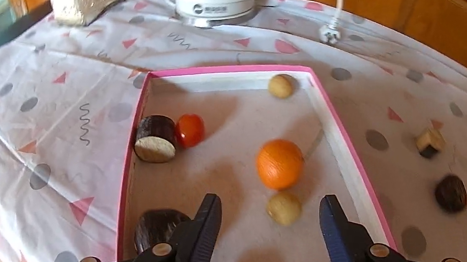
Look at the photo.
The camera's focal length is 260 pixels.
> Splitting the picture with one vertical line so the orange at (x=279, y=161) and the tomato at (x=188, y=125) land on different sides, which side gets the orange at (x=279, y=161): right or left?
right
> Taking error as where the robot ended minus where it should be, in image x increasing rightward: if it should be at the orange at (x=279, y=161) but ended at the tomato at (x=188, y=125), is the error negative or positive?
negative
